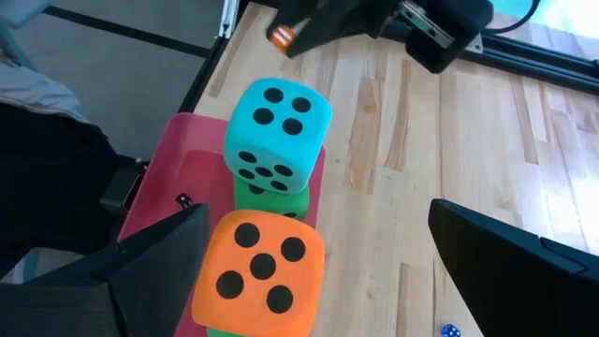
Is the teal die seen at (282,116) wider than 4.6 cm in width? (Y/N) Y.
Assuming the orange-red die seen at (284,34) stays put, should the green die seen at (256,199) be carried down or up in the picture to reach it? Up.
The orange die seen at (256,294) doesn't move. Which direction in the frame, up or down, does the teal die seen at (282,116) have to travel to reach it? Down.
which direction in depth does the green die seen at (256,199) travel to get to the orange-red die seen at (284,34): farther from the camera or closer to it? Closer.
